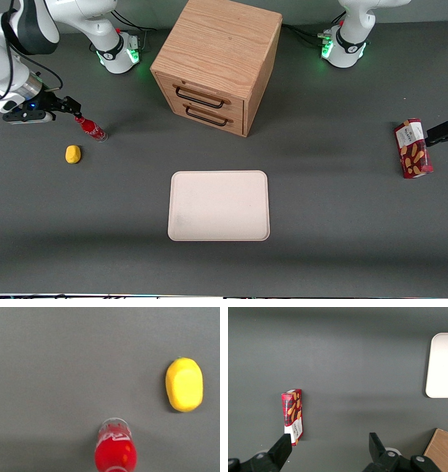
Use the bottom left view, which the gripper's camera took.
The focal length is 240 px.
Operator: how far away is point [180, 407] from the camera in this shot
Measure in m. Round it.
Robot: roughly 0.37 m
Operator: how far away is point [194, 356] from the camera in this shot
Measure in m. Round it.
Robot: roughly 0.39 m
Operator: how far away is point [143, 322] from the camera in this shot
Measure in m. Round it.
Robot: roughly 0.38 m
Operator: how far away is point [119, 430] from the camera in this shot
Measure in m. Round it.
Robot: roughly 0.33 m
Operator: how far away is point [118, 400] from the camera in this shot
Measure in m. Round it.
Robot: roughly 0.40 m
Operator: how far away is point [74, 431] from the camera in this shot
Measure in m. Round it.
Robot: roughly 0.40 m
